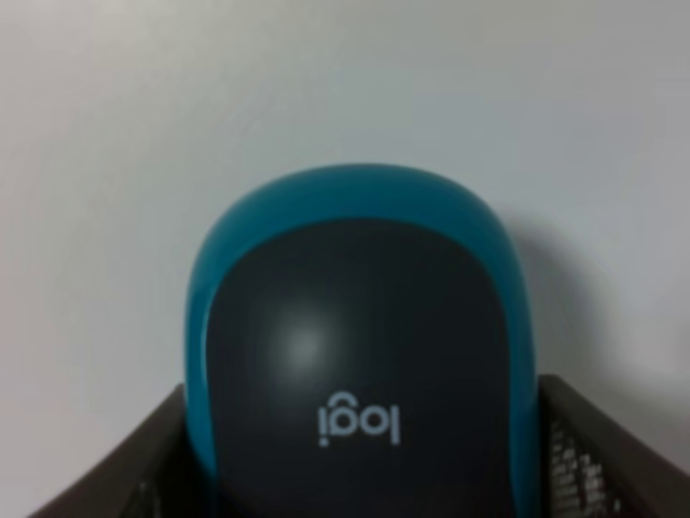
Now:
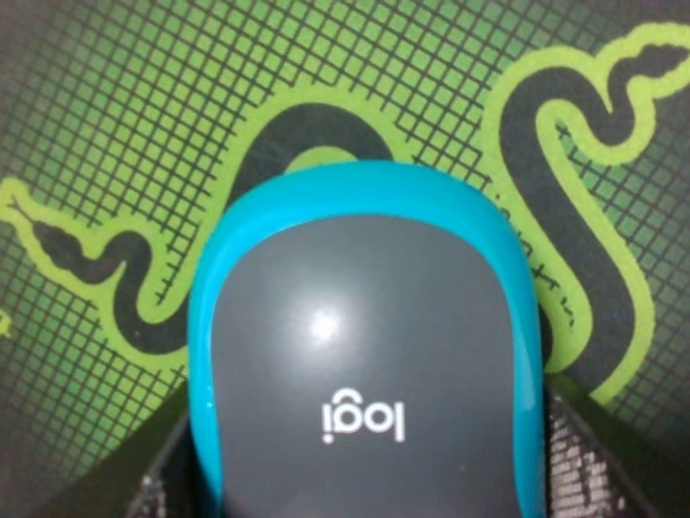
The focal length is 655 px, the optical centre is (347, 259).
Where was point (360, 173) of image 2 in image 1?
moved
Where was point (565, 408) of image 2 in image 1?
on the gripper
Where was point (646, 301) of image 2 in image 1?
out of view
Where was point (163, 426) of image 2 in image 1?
on the gripper
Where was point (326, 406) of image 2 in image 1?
moved
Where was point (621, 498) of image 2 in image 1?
on the gripper
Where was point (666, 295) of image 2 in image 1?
out of view
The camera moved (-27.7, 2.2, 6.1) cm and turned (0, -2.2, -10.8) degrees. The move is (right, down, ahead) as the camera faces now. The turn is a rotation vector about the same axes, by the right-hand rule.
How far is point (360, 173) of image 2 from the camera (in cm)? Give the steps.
In image 1: it moved, so can't triangulate
Estimated depth ≈ 10.8 cm
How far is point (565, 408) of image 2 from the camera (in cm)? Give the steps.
In image 1: it moves with the camera, so can't triangulate
Estimated depth ≈ 10.9 cm
